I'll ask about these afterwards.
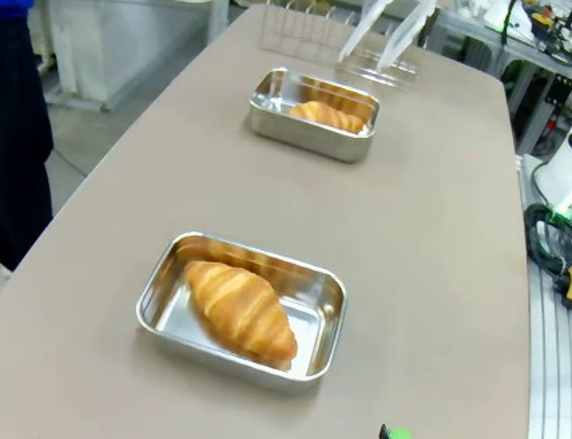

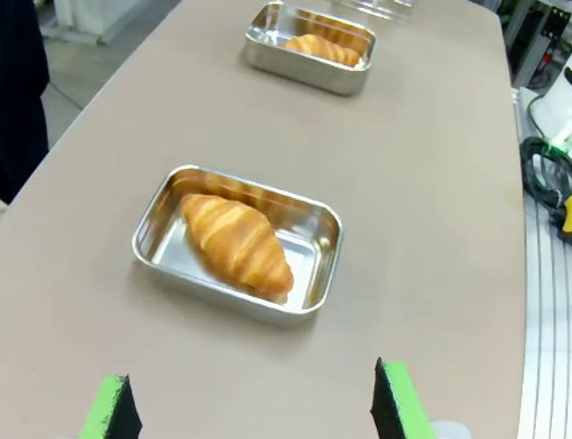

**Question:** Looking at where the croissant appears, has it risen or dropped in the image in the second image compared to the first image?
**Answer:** Risen.

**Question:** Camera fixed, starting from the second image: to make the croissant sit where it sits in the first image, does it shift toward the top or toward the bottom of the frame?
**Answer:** Toward the bottom.

